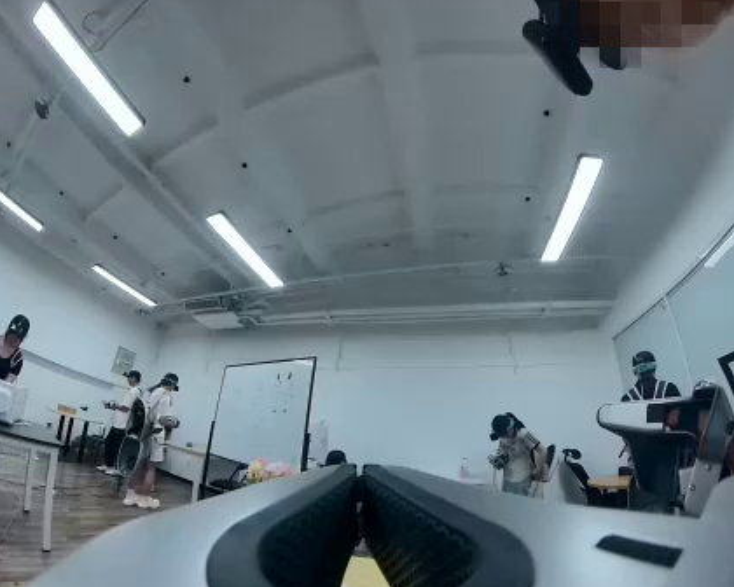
Which of the surface at <575, 282> and the surface at <231, 168> is at the front, depth-wise?
1) the surface at <231, 168>
2) the surface at <575, 282>
Answer: 1
Which one is deeper in the image, the surface at <219, 439> or the surface at <249, 339>?
1) the surface at <219, 439>
2) the surface at <249, 339>
Answer: 2
From the camera, how far is the surface at <462, 446>?
1) 5.89 m
2) 2.74 m
Answer: 2
Check whether the distance from the camera to the surface at <432, 352> exceeds 2 m.
1) No
2) Yes
Answer: 2
How far is the surface at <219, 439> from the surface at <462, 446>?
1) 3.87 m
2) 2.70 m
Answer: 2
From where this photo was taken, how far away is the surface at <579, 425>?
1) 2.49 m
2) 1.41 m
Answer: 1
Estimate the real-world distance between the surface at <579, 425> and the surface at <231, 168>.
1) 5.12 m
2) 2.31 m
3) 3.44 m
Answer: 1
